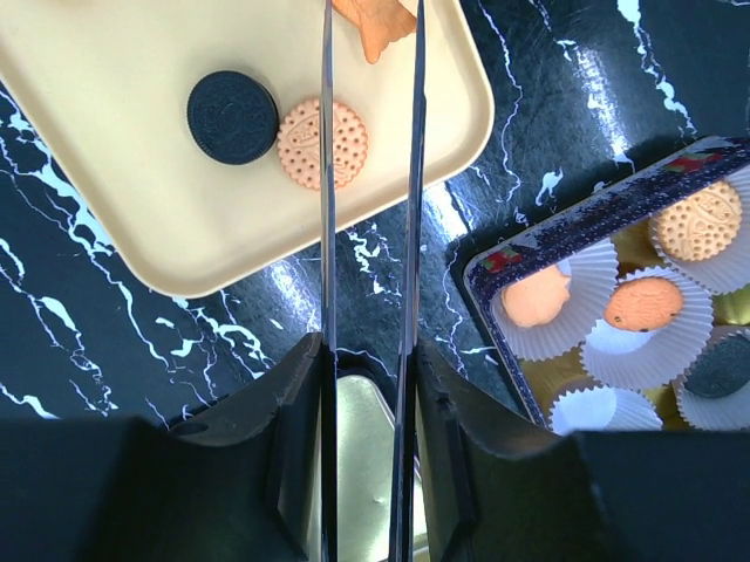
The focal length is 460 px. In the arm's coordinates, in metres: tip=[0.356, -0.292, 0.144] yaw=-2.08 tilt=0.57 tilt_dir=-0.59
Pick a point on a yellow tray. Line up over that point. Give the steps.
Yellow tray: pixel (102, 73)
Going straight down, the gripper lands at: (361, 254)
Error right in the image ≈ -0.136 m
Error up in the image ≈ 0.097 m
Image right, in the arm's axes = (cos(yaw), sin(yaw)) = (cos(-2.08), sin(-2.08)) = (-0.487, -0.873)
Image up, in the arm's axes = (-sin(yaw), cos(yaw)) = (0.873, -0.487)
Move = error right * image right + error up * image up = -0.136 * (-0.487, -0.873) + 0.097 * (0.873, -0.487) = (0.151, 0.071) m
Goal = tip + move = (0.356, -0.292) + (0.151, 0.071) = (0.507, -0.221) m
Distance to move = sqrt(0.151^2 + 0.071^2) = 0.167 m
Lined up before the move (within 0.02 m)? 0.167 >= 0.02, so no
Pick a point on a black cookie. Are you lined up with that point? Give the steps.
Black cookie: pixel (232, 114)
Going straight down, the gripper lands at: (361, 254)
Error right in the image ≈ -0.067 m
Error up in the image ≈ 0.077 m
Image right, in the arm's axes = (cos(yaw), sin(yaw)) = (cos(-2.08), sin(-2.08)) = (-0.487, -0.873)
Image up, in the arm's axes = (-sin(yaw), cos(yaw)) = (0.873, -0.487)
Move = error right * image right + error up * image up = -0.067 * (-0.487, -0.873) + 0.077 * (0.873, -0.487) = (0.100, 0.021) m
Goal = tip + move = (0.356, -0.292) + (0.100, 0.021) = (0.456, -0.271) m
Distance to move = sqrt(0.100^2 + 0.021^2) = 0.102 m
Lined up (within 0.02 m)? 0.102 >= 0.02, so no
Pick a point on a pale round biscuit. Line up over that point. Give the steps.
Pale round biscuit: pixel (696, 228)
Going straight down, the gripper lands at: (361, 254)
Error right in the image ≈ 0.189 m
Error up in the image ≈ 0.020 m
Image right, in the arm's axes = (cos(yaw), sin(yaw)) = (cos(-2.08), sin(-2.08)) = (-0.487, -0.873)
Image up, in the arm's axes = (-sin(yaw), cos(yaw)) = (0.873, -0.487)
Move = error right * image right + error up * image up = 0.189 * (-0.487, -0.873) + 0.020 * (0.873, -0.487) = (-0.075, -0.175) m
Goal = tip + move = (0.356, -0.292) + (-0.075, -0.175) = (0.281, -0.467) m
Distance to move = sqrt((-0.075)^2 + (-0.175)^2) = 0.190 m
Lined up before the move (within 0.02 m)? 0.190 >= 0.02, so no
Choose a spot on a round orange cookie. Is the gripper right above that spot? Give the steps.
Round orange cookie: pixel (647, 303)
Going straight down, the gripper lands at: (361, 254)
Error right in the image ≈ 0.165 m
Error up in the image ≈ -0.023 m
Image right, in the arm's axes = (cos(yaw), sin(yaw)) = (cos(-2.08), sin(-2.08)) = (-0.487, -0.873)
Image up, in the arm's axes = (-sin(yaw), cos(yaw)) = (0.873, -0.487)
Move = error right * image right + error up * image up = 0.165 * (-0.487, -0.873) + (-0.023) * (0.873, -0.487) = (-0.100, -0.133) m
Goal = tip + move = (0.356, -0.292) + (-0.100, -0.133) = (0.256, -0.425) m
Distance to move = sqrt((-0.100)^2 + (-0.133)^2) = 0.166 m
Lined up (within 0.02 m)? 0.166 >= 0.02, so no
